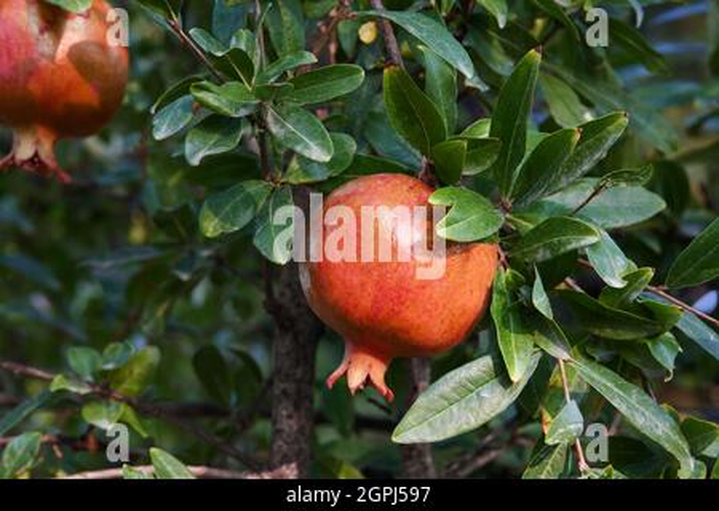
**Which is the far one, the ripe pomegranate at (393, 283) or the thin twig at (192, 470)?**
That's the thin twig.

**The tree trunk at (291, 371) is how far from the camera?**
I'd estimate 98.0 cm.

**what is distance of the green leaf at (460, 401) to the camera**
The camera is 77.6 cm from the green leaf at (460, 401).

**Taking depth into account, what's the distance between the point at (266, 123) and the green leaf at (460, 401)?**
Estimated: 15.2 cm.

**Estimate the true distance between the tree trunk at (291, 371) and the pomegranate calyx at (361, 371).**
It comes to 20.7 cm.

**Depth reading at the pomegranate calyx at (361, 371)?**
That's 77.7 cm.

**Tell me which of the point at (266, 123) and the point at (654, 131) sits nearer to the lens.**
That would be the point at (266, 123).

